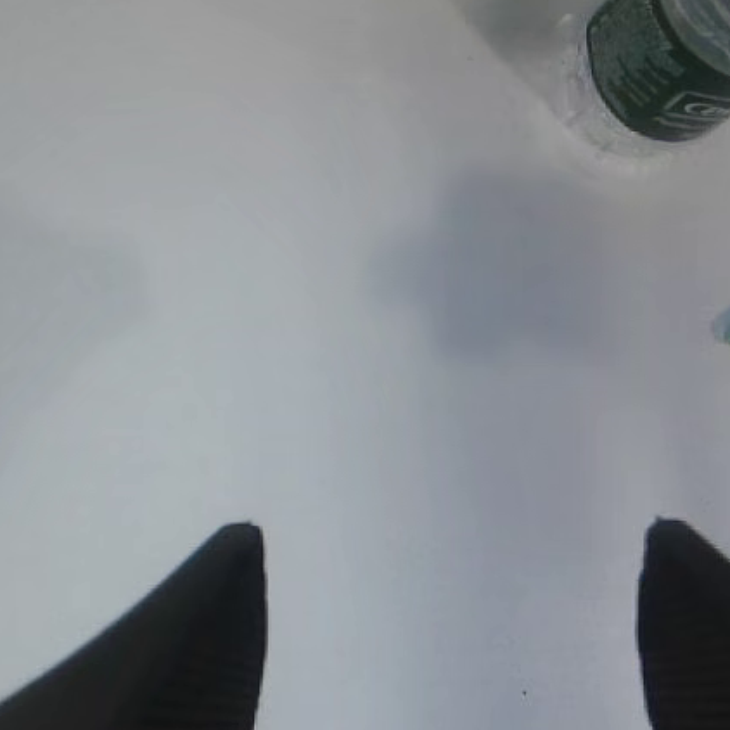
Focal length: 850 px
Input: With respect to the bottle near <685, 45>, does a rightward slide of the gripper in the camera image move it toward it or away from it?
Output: Toward it.
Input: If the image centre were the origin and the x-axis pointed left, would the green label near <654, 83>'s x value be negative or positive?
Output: Negative.
